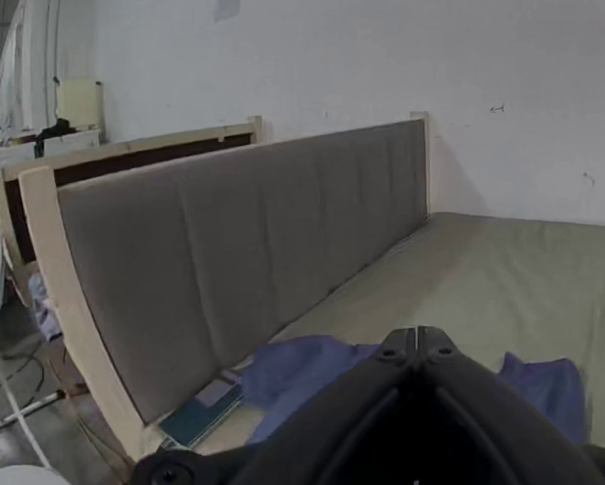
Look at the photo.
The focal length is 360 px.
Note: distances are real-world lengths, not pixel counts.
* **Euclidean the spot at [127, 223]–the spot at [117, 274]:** 6.4 cm
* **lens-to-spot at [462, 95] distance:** 106.2 cm
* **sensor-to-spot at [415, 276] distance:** 83.0 cm
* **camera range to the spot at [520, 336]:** 54.6 cm
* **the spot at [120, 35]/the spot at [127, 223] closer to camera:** the spot at [127, 223]
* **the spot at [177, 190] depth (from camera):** 49.1 cm
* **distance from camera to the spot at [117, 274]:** 43.5 cm
